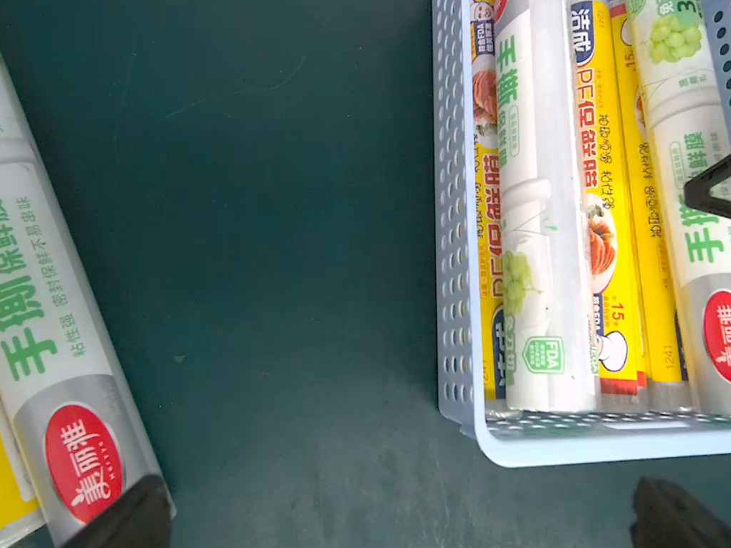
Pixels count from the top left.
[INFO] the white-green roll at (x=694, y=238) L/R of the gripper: right
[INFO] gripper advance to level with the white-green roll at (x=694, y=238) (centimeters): 21
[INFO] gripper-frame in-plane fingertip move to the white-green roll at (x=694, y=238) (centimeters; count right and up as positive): 18, -5
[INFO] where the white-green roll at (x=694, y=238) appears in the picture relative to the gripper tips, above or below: above
